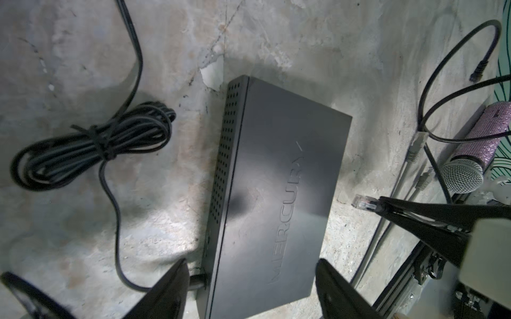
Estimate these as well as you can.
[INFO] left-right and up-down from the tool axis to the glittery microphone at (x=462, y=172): right by 347 mm, down by 54 mm
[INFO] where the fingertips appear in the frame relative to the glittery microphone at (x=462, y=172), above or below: below
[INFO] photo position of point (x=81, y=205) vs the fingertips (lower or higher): higher
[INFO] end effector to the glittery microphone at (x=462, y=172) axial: 190 mm
